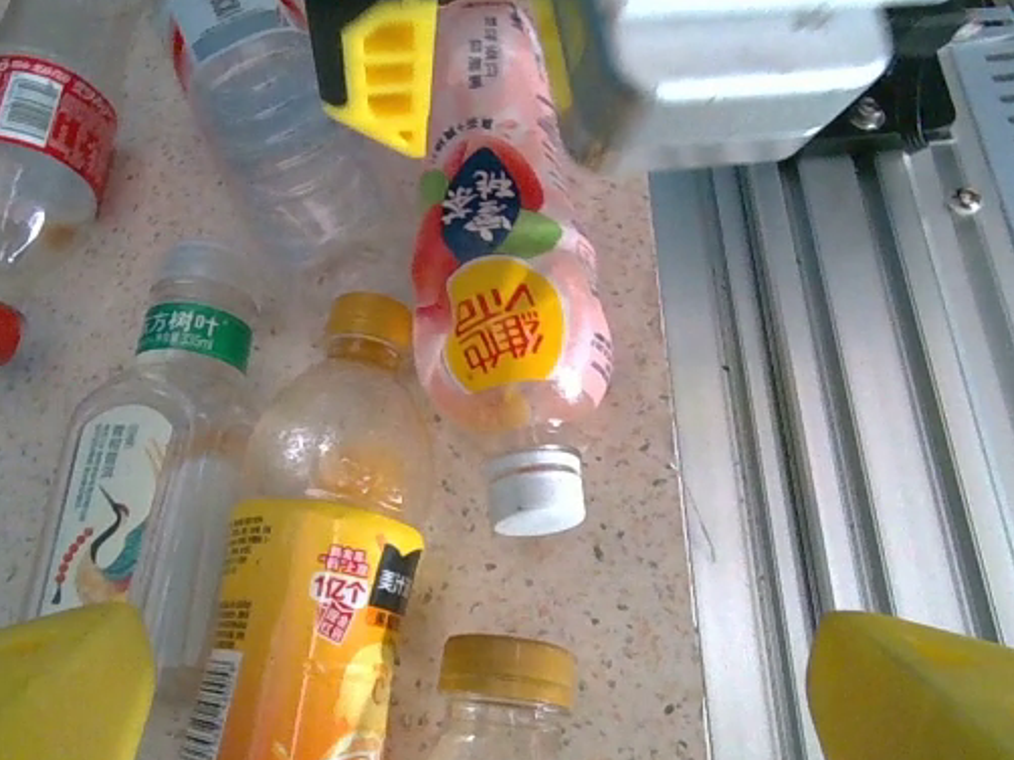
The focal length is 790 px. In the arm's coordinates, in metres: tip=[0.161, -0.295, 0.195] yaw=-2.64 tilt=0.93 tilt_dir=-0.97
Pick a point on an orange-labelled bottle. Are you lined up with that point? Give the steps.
Orange-labelled bottle: at (303, 670)
Going straight down, the gripper lands at: (549, 708)
Error right in the image ≈ -0.065 m
Error up in the image ≈ 0.008 m
Image right, in the arm's axes = (cos(yaw), sin(yaw)) = (cos(-2.64), sin(-2.64)) = (-0.877, -0.481)
Image up, in the arm's axes = (-sin(yaw), cos(yaw)) = (0.481, -0.877)
Move = error right · image right + error up · image up = -0.065 · (-0.877, -0.481) + 0.008 · (0.481, -0.877) = (0.061, 0.024) m
Goal = tip + move = (0.161, -0.295) + (0.061, 0.024) = (0.222, -0.271) m
Length of the move = √(0.061² + 0.024²) = 0.066 m
Lined up (within 0.02 m)? 0.066 ≥ 0.02, so no
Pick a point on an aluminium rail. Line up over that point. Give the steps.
Aluminium rail: at (869, 447)
Going straight down, the gripper lands at: (549, 708)
Error right in the image ≈ 0.113 m
Error up in the image ≈ 0.084 m
Image right, in the arm's axes = (cos(yaw), sin(yaw)) = (cos(-2.64), sin(-2.64)) = (-0.877, -0.481)
Image up, in the arm's axes = (-sin(yaw), cos(yaw)) = (0.481, -0.877)
Move = error right · image right + error up · image up = 0.113 · (-0.877, -0.481) + 0.084 · (0.481, -0.877) = (-0.059, -0.128) m
Goal = tip + move = (0.161, -0.295) + (-0.059, -0.128) = (0.102, -0.423) m
Length of the move = √((-0.059)² + (-0.128)²) = 0.141 m
Lined up before moving (within 0.02 m)? 0.141 ≥ 0.02, so no
